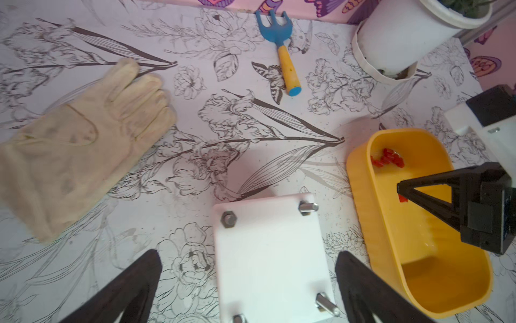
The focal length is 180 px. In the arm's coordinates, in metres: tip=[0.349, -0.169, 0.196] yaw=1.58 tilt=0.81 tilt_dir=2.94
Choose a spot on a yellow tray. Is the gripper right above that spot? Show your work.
Yellow tray: at (438, 270)
Spot straight below the gripper: (231, 244)
Gap right in the picture ≈ 0.365 m
Gap up in the picture ≈ -0.056 m
Picture right, in the arm's axes = (cos(yaw), sin(yaw)) = (cos(1.58), sin(1.58)) = (-0.009, 1.000)
Picture up, in the arm's axes = (-sin(yaw), cos(yaw)) = (-1.000, -0.009)
Move = gap right · picture right + gap up · picture up = 0.365 · (-0.009, 1.000) + (-0.056) · (-1.000, -0.009) = (0.053, 0.366) m
Target = tip + move = (0.349, -0.169) + (0.053, 0.366) = (0.402, 0.197) m
Length of the move = √(0.053² + 0.366²) = 0.370 m
Lined up (within 0.02 m)? 0.370 ≥ 0.02, so no
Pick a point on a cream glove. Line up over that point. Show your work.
Cream glove: at (65, 158)
Spot straight below the gripper: (231, 244)
Gap right in the picture ≈ -0.219 m
Gap up in the picture ≈ 0.095 m
Picture right, in the arm's axes = (cos(yaw), sin(yaw)) = (cos(1.58), sin(1.58)) = (-0.009, 1.000)
Picture up, in the arm's axes = (-sin(yaw), cos(yaw)) = (-1.000, -0.009)
Move = gap right · picture right + gap up · picture up = -0.219 · (-0.009, 1.000) + 0.095 · (-1.000, -0.009) = (-0.093, -0.220) m
Target = tip + move = (0.349, -0.169) + (-0.093, -0.220) = (0.256, -0.389) m
Length of the move = √((-0.093)² + (-0.220)²) = 0.239 m
Already lined up (within 0.02 m)? 0.239 ≥ 0.02, so no
